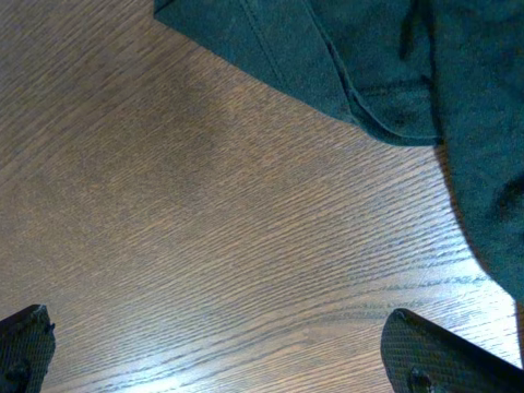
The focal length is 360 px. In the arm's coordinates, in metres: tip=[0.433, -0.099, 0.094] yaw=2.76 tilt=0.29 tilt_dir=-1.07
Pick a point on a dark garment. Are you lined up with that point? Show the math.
Dark garment: pixel (435, 71)
Spot straight below the gripper: (261, 216)
Error right in the image: about 0.073 m
Error up in the image: about 0.071 m
Image right, in the arm's axes = (cos(yaw), sin(yaw)) = (cos(2.76), sin(2.76)) = (-0.928, 0.372)
Image up, in the arm's axes = (-sin(yaw), cos(yaw)) = (-0.372, -0.928)
Move = error right * image right + error up * image up = 0.073 * (-0.928, 0.372) + 0.071 * (-0.372, -0.928) = (-0.094, -0.039) m
Goal = tip + move = (0.433, -0.099) + (-0.094, -0.039) = (0.339, -0.138) m
Length of the move = sqrt((-0.094)^2 + (-0.039)^2) = 0.102 m
Lined up (within 0.02 m)? 0.102 >= 0.02, so no
